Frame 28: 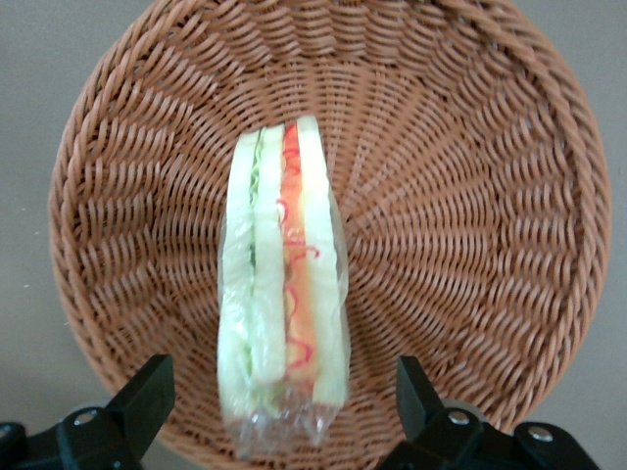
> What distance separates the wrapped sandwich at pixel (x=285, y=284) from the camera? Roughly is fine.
~6 inches.
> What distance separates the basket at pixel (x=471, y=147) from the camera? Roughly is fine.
~9 inches.
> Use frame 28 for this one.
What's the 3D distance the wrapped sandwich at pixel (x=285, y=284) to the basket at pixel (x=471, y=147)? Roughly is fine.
~6 inches.
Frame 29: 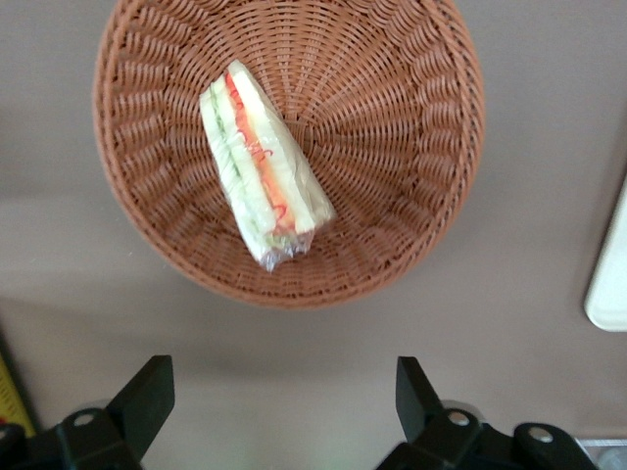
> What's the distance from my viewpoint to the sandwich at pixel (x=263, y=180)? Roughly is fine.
~10 inches.
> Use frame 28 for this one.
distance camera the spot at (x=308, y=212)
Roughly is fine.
~6 inches.
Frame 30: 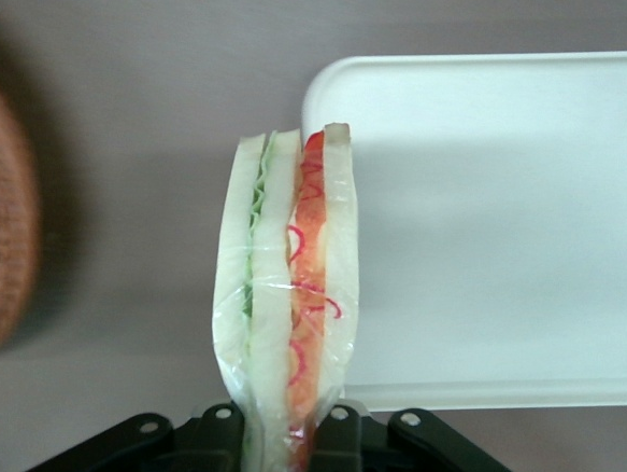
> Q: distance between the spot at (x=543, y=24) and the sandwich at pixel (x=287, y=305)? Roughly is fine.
~10 inches.
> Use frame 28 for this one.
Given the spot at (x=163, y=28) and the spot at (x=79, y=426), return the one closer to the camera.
The spot at (x=79, y=426).
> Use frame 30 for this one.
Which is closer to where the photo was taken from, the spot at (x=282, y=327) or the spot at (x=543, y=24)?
The spot at (x=282, y=327).
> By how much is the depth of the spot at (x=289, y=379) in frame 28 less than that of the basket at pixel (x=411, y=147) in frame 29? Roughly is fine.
8 inches.
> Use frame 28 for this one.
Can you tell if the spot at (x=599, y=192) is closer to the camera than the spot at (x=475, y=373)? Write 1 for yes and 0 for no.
1
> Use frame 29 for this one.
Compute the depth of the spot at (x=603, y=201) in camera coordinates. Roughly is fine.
~14 inches.
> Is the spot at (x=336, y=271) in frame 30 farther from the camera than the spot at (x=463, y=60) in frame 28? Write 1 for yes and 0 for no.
0
